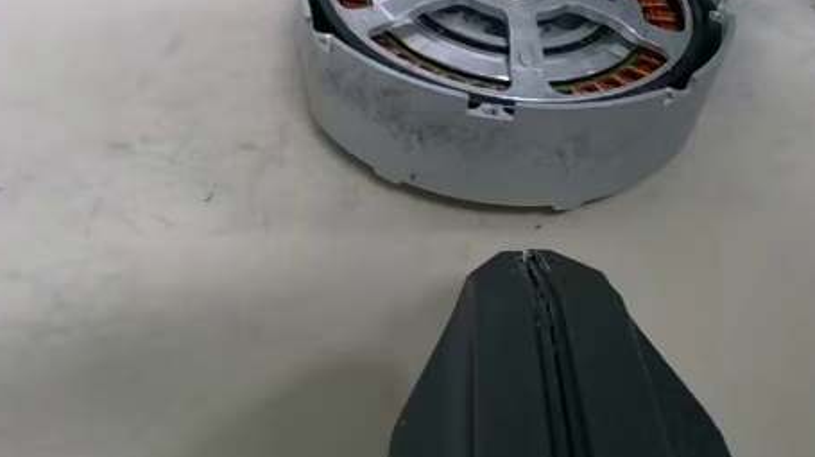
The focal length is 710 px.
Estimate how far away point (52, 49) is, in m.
0.158
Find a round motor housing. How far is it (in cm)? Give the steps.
Location: (507, 51)
Opposite edges: (299, 14), (713, 77)
Size in the image = √((713 - 299)² + (77 - 14)²) = 419 px
True size ≈ 7.9 cm
Distance from the camera = focal length · true size / size in the image = 710 · 7.9 / 419 = 13.4 cm
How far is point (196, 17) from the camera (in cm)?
17.1
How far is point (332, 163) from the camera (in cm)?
13.9
